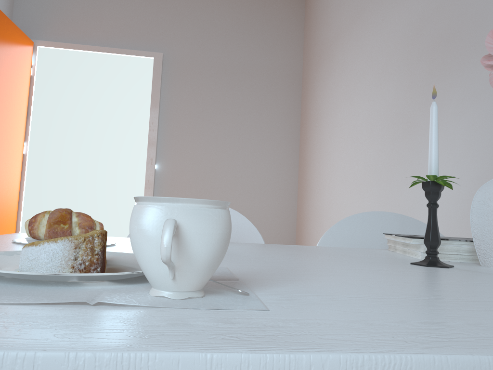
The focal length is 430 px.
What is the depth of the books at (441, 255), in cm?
90.4
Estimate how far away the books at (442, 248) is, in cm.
90.1
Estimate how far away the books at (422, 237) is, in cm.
90.5
